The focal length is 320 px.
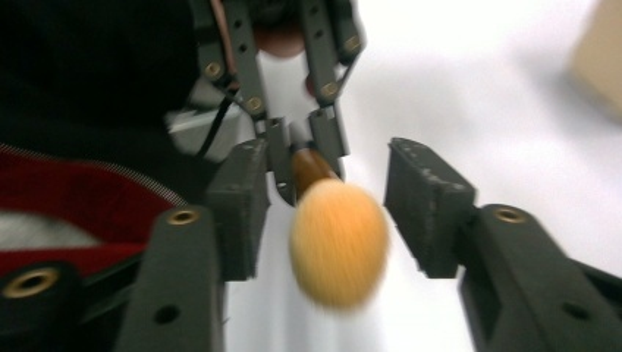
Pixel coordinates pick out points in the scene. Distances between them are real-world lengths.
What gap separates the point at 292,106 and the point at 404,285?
0.197 meters

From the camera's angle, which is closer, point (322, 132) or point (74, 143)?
point (322, 132)

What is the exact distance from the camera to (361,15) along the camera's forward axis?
37.5cm

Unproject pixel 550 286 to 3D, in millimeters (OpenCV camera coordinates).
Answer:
(40, 18, 52)

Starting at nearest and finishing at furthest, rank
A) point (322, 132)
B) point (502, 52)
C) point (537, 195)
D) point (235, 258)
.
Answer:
1. point (235, 258)
2. point (322, 132)
3. point (537, 195)
4. point (502, 52)

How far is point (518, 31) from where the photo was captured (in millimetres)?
298

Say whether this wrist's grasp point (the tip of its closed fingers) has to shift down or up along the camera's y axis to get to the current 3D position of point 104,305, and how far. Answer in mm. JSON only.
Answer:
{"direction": "down", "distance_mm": 20}

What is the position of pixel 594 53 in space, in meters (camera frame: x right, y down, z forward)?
(0.200, -0.086, 0.222)

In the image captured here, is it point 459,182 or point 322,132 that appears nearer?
point 459,182

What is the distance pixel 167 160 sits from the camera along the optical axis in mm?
316

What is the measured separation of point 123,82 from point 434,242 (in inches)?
12.56

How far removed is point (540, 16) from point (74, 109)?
448 millimetres

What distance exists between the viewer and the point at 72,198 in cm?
23.4

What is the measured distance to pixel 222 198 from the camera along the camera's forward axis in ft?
0.249

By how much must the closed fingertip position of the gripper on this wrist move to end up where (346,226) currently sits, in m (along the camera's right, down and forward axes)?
(0.001, 0.007, -0.029)

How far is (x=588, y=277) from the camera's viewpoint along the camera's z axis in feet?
0.202

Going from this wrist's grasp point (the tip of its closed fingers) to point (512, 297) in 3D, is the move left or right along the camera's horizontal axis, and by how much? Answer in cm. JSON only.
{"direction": "right", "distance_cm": 2.6}

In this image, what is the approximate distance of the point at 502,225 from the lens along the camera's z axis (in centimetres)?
6.9

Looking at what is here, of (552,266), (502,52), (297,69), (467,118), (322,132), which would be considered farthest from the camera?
(297,69)

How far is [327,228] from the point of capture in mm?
84

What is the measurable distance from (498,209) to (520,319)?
30 mm

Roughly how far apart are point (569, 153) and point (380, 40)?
0.676ft

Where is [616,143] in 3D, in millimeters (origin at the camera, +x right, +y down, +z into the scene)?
(209, -22, 216)

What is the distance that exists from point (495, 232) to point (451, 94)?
24.0 cm

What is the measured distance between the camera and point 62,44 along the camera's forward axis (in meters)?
0.266

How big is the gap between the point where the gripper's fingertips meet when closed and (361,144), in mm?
164

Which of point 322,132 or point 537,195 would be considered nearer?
point 322,132
